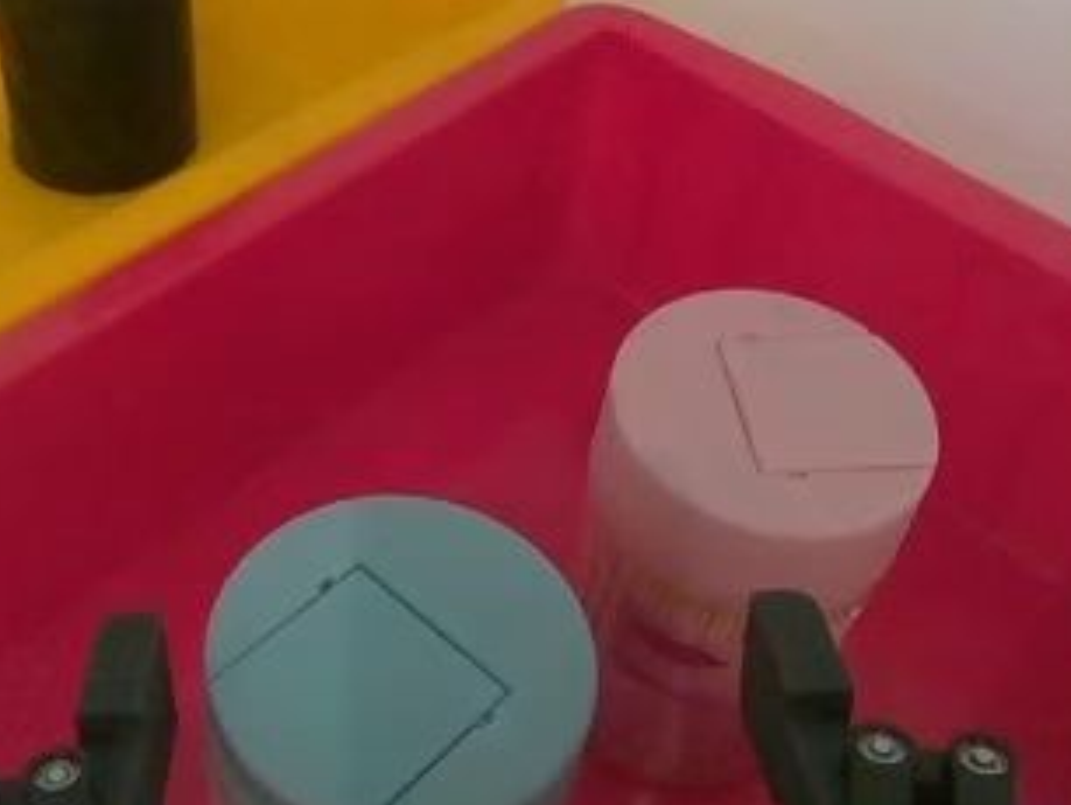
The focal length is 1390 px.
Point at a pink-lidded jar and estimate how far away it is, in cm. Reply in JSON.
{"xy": [764, 432], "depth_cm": 20.4}
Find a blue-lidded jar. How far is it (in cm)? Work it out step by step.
Pixel: (400, 677)
Opposite edges: (208, 696), (593, 696)
Apparent span = 593 - 208 = 385 px
Real span ≈ 4.7 cm
Depth = focal length * real span / apparent span = 1390 * 4.7 / 385 = 17.0 cm
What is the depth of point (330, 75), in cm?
36.9
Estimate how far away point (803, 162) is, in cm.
28.2
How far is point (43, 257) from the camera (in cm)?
24.0
